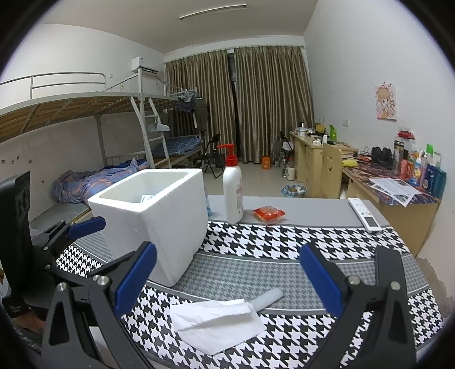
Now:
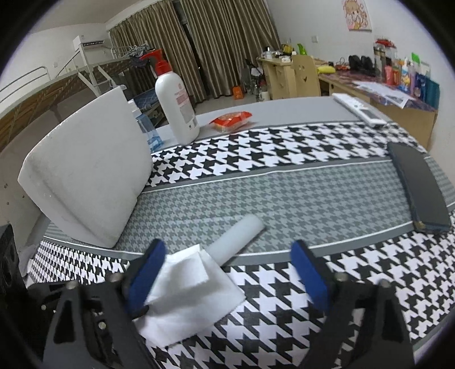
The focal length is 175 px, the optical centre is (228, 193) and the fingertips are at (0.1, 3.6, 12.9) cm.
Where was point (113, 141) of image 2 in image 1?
[191, 213]
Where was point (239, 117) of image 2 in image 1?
[276, 214]
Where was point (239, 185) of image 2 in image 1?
[270, 268]
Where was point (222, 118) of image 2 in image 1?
[263, 210]
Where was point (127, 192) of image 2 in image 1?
[190, 253]
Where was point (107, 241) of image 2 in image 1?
[170, 283]
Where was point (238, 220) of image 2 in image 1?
[268, 289]
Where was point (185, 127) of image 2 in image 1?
[236, 211]
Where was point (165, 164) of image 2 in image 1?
[215, 236]
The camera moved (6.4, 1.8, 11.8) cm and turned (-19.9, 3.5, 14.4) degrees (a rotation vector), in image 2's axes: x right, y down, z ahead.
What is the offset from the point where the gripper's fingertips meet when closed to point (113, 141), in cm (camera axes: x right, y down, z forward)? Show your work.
In image 1: (191, 213)
Lens distortion: too large to triangulate
Depth ≈ 18.6 cm
Right of the camera ≈ -15.1 cm
Down from the camera ≈ -6.8 cm
Offset = (right, down, depth) - fingertips = (-15.1, -6.8, 18.6) - (0.1, 3.6, 12.9) = (-15.2, -10.4, 5.7) cm
Would closing now pinch that exact spot? no
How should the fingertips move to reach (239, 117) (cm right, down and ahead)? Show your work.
In image 1: (276, 214)
Lens distortion: too large to triangulate
Depth ≈ 29.6 cm
Right of the camera ≈ 2.0 cm
Down from the camera ≈ -13.8 cm
Offset = (right, down, depth) - fingertips = (2.0, -13.8, 29.6) - (0.1, 3.6, 12.9) = (1.9, -17.4, 16.7) cm
Would closing now pinch that exact spot? no
